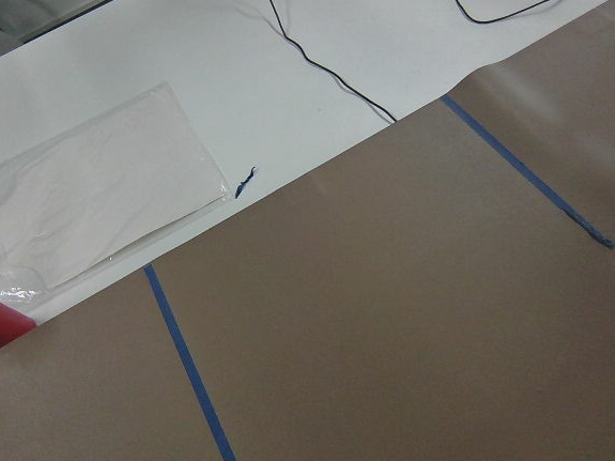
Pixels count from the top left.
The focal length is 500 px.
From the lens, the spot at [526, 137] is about 55.2 centimetres away.
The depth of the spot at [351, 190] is 55.8 centimetres.
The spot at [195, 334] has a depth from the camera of 50.6 centimetres.
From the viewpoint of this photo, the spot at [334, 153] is 71.8 centimetres away.
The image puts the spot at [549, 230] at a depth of 49.5 centimetres.
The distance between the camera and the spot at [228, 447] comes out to 44.7 centimetres.
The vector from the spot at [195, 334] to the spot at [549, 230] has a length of 37.0 centimetres.
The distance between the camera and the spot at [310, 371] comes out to 46.7 centimetres.
